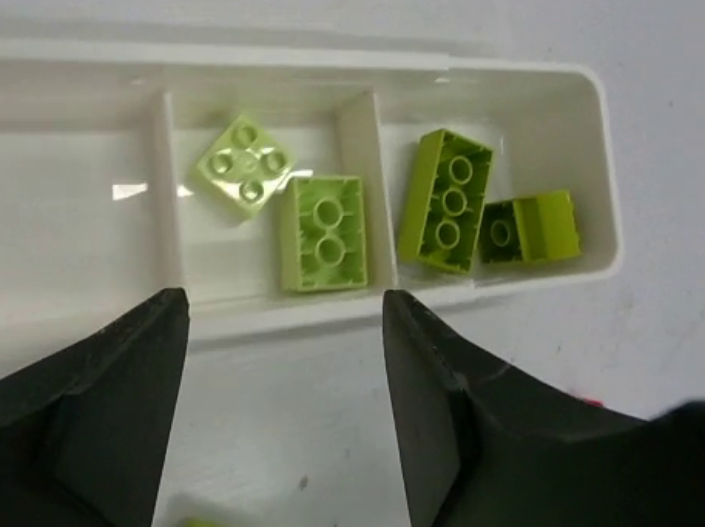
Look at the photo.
<question>If the green brick located at (526,228) had been mistakenly moved to exactly where the green lego located at (321,219) is, which way would it need to go back in the image, right or left?</question>
<answer>Right</answer>
<question>Spin the picture half a turn in its own plane. Which side of the lime-green lego located at (448,182) is the green lego located at (321,219) on then, left or right?</question>
<answer>Right</answer>
